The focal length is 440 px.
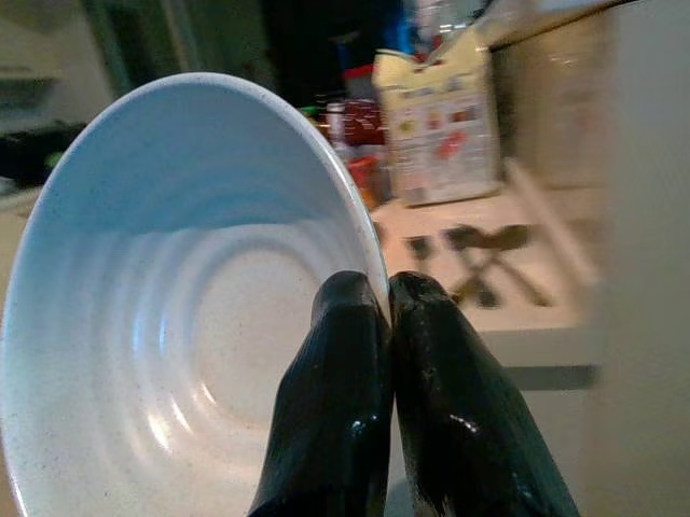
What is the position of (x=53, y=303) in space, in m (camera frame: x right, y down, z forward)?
(-0.114, 0.019, 0.169)

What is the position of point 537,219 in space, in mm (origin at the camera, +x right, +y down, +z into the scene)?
(203, -36, 461)

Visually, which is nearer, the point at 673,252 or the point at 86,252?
the point at 86,252

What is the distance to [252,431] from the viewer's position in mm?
156

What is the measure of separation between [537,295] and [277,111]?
0.309 metres

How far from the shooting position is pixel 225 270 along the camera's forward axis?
0.547ft

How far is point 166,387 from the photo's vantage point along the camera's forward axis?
17.2 cm

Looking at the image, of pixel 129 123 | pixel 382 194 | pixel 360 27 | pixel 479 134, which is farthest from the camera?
pixel 360 27

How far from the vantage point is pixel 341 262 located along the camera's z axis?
129 millimetres

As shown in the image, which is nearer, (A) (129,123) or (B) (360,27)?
(A) (129,123)

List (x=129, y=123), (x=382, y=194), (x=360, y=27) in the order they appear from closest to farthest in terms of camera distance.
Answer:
(x=129, y=123), (x=382, y=194), (x=360, y=27)

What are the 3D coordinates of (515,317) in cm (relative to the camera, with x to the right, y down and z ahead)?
(13.1, 4.9, 33.6)

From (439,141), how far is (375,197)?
0.436ft

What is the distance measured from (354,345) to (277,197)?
88 mm

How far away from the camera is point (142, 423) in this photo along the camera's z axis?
0.168 meters

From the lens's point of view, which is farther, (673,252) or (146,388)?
(673,252)

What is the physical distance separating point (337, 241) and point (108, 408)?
0.118 meters

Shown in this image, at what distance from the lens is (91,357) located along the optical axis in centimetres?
17.3

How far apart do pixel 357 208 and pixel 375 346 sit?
0.034 m

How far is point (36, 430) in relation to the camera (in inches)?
6.23

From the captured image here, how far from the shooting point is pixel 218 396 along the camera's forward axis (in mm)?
166

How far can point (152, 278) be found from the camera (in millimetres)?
176

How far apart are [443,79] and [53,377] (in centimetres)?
56.3
